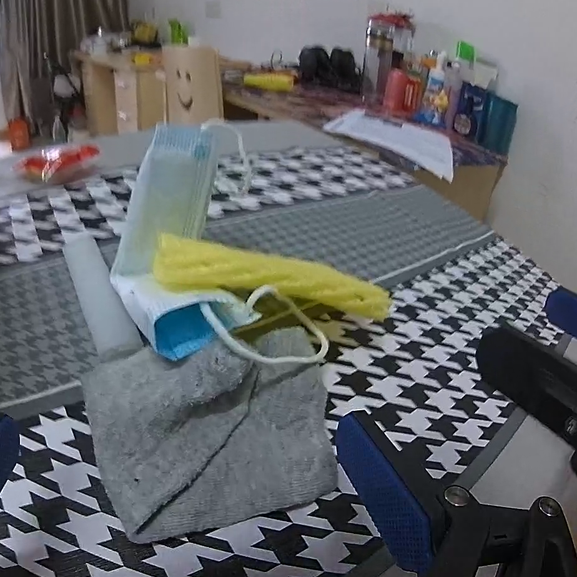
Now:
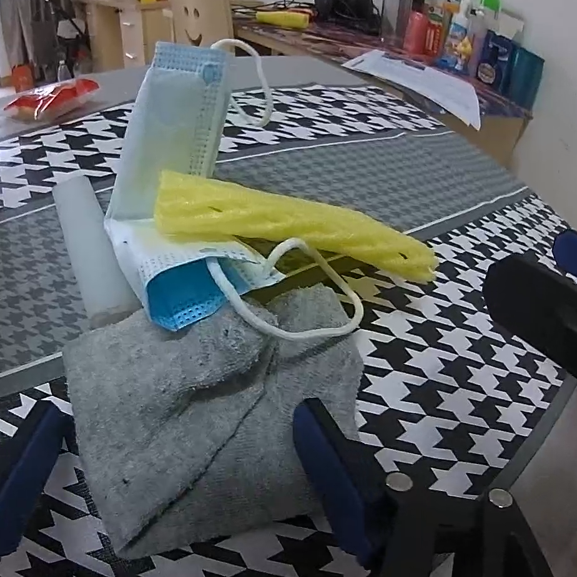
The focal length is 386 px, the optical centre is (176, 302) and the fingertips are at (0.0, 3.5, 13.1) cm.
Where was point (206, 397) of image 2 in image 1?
[201, 413]
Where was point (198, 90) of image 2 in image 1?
[191, 166]
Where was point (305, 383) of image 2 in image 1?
[283, 402]
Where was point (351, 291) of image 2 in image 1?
[319, 332]
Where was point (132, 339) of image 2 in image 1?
[141, 368]
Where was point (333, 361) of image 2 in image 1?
[305, 384]
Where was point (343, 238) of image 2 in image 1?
[307, 285]
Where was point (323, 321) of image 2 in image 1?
[296, 353]
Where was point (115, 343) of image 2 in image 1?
[127, 372]
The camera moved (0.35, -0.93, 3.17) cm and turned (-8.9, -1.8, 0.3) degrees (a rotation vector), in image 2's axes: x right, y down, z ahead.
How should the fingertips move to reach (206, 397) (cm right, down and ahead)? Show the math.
In image 1: (201, 413)
Lens distortion: small
Corrected for the turn = (201, 413) rotated by (8.9, 1.8, -0.3) degrees = (213, 350)
Parallax in y = 350 - 397 = -47 px
Pixels from centre = 350 - 302 = 48 px
Depth = (focal length * move down - pixels from centre * move ahead) / parallax = (386 * (-0.93) - 48 * 3.17) / (-47) = (-358.98 - 152.16) / (-47) = -511.14 / (-47) = 10.9 cm
Right of the camera = (x - centre x) * depth / focal length = (206 - 176) * 10.9 / 386 = 0.8 cm
Down from the camera = (y - centre y) * depth / focal length = (397 - 302) * 10.9 / 386 = 2.7 cm
From the fingertips = (right, down, depth) - fingertips = (0.8, 2.7, 10.9) - (0.0, 3.5, 13.1) = (0.8, -0.8, -2.2) cm
Between the fingers? maybe
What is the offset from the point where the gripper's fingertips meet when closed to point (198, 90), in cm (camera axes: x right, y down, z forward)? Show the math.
In image 1: (191, 166)
Lens distortion: too large to triangulate
Estimated depth ~ 14.7 cm
Right of the camera ~ 1.0 cm
Down from the camera ~ -9.1 cm
From the fingertips = (right, down, depth) - fingertips = (1.0, -9.1, 14.7) - (0.0, 3.5, 13.1) = (1.0, -12.6, 1.6) cm
Between the fingers? no
